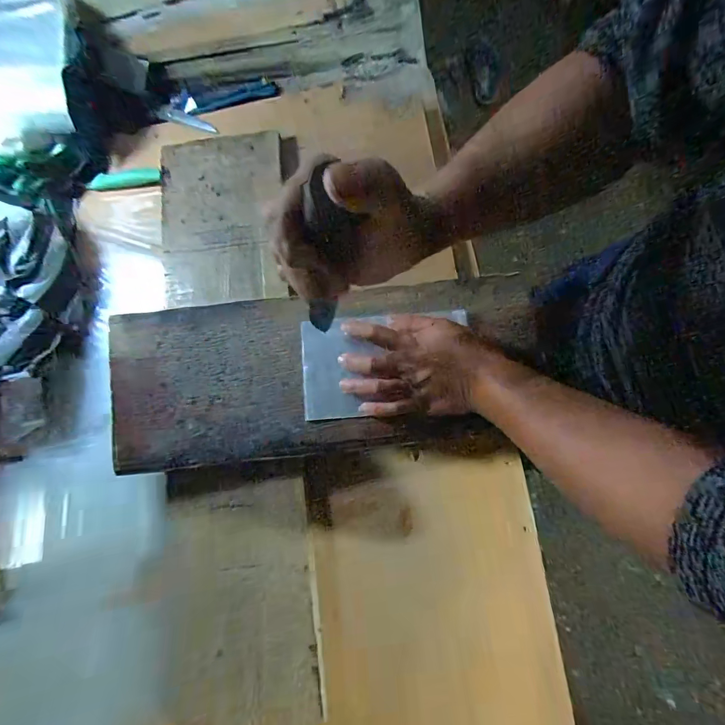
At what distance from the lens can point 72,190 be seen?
21.41 inches

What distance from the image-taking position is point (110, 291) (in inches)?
20.33

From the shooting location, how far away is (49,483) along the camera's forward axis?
48.1 cm

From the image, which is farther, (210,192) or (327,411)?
(210,192)

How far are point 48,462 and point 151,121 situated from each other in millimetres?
473

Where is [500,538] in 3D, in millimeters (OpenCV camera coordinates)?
(155, 198, 442)

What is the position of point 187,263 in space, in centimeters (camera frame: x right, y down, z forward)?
(-22.1, -12.5, 49.6)

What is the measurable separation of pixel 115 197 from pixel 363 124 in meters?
0.357

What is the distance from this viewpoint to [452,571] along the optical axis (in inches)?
17.27

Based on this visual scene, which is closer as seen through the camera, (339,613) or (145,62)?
(339,613)

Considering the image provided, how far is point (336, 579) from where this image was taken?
0.435 m

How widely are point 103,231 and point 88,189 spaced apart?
6.6 cm

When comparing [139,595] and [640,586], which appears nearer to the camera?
[640,586]

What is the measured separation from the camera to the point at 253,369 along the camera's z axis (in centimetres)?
43.8

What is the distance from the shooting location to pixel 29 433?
1.554ft

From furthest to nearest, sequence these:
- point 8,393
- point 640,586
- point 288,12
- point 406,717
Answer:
point 288,12 → point 8,393 → point 406,717 → point 640,586

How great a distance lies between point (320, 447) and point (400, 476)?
10.0 cm

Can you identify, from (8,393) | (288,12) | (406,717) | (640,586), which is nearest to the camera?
(640,586)

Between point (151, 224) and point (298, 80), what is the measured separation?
0.300 metres

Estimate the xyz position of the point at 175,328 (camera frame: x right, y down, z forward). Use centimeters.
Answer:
(-21.0, -3.8, 44.2)

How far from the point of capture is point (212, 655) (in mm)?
420

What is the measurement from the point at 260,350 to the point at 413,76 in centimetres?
43.6

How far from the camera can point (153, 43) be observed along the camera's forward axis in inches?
21.63
